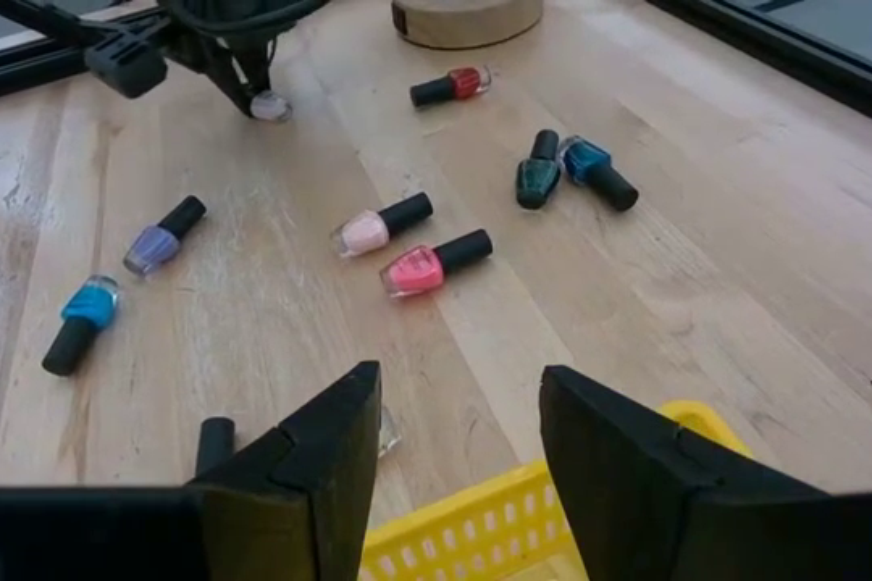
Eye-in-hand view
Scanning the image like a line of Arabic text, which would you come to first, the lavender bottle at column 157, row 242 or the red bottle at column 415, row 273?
The red bottle
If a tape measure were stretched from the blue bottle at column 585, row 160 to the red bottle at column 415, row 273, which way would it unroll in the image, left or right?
Left
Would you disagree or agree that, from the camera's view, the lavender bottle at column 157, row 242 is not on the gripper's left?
Disagree
